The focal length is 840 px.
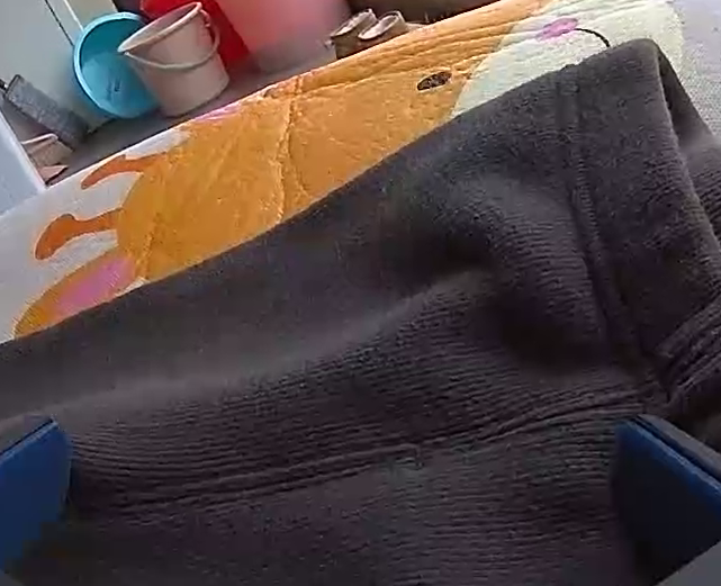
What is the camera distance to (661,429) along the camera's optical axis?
121 millimetres

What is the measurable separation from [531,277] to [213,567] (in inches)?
3.16

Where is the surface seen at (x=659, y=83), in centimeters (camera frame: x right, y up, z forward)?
(6.8, 4.6, 17.7)

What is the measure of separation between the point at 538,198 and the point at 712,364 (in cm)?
5.3

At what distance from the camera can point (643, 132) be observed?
169 mm

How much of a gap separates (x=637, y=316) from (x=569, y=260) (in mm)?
18

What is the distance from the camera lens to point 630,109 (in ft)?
0.570

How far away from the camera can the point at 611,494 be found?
13.1 centimetres

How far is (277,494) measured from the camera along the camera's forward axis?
0.151 m

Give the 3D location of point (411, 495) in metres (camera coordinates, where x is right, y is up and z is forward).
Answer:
(0.009, -0.035, 0.142)

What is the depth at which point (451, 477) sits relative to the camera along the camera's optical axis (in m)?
0.142

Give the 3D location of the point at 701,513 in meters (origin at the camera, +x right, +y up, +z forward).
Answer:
(0.044, -0.029, 0.101)

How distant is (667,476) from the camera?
0.112 metres

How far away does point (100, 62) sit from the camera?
100.64 inches

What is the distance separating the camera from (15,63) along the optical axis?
2584 millimetres
